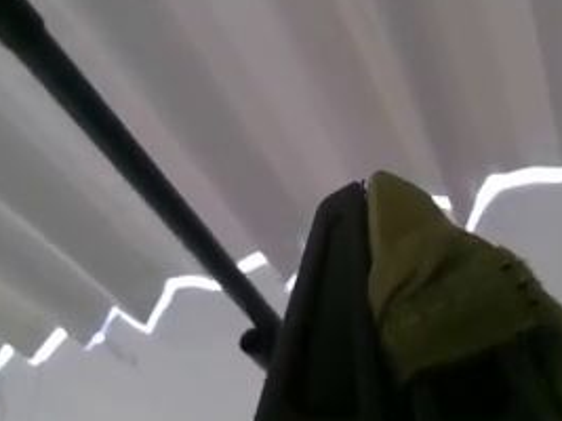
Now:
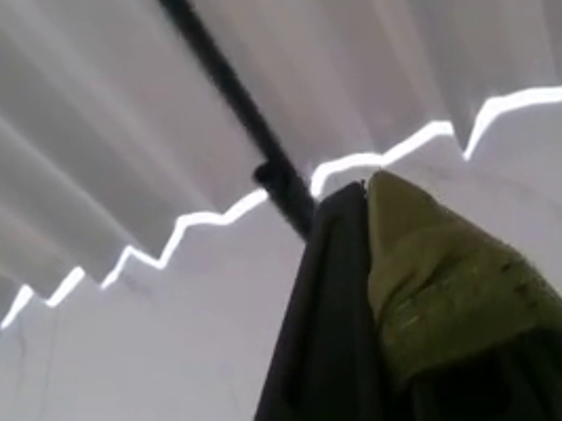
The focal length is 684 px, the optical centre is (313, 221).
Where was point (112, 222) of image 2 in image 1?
[98, 286]
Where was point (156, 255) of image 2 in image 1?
[143, 319]
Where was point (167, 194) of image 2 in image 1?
[156, 257]
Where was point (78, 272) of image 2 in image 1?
[62, 333]
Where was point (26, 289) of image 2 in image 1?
[7, 348]
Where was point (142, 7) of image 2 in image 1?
[132, 86]
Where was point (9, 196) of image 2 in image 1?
out of view
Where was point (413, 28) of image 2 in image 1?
[415, 110]
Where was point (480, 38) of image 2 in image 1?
[484, 119]
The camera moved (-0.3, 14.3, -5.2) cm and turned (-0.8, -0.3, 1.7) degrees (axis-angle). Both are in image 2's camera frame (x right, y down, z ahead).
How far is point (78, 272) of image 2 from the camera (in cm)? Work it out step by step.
Same point in image 1: (62, 333)
Lens distortion: small
With the camera's turn undone = (62, 333) rotated by (0.8, 0.3, -1.7) degrees = (70, 330)
Shift in y = 330 - 272 = 58 px
Pixels from centre = 330 - 221 = 109 px
Depth = (focal length × move down - pixels from centre × move ahead) / shift = (684 × 14.3 - 109 × (-5.2)) / 58 = (9781.2 - (-566.8)) / 58 = 10348 / 58 = 178.4 cm
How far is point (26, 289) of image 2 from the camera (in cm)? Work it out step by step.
Same point in image 1: (7, 348)
Lens distortion: small
With the camera's turn undone = (7, 348) rotated by (0.8, 0.3, -1.7) degrees = (16, 347)
Shift in y = 347 - 289 = 58 px
Pixels from centre = 347 - 221 = 126 px
Depth = (focal length × move down - pixels from centre × move ahead) / shift = (684 × 14.3 - 126 × (-5.2)) / 58 = (9781.2 - (-655.2)) / 58 = 10436.4 / 58 = 179.9 cm
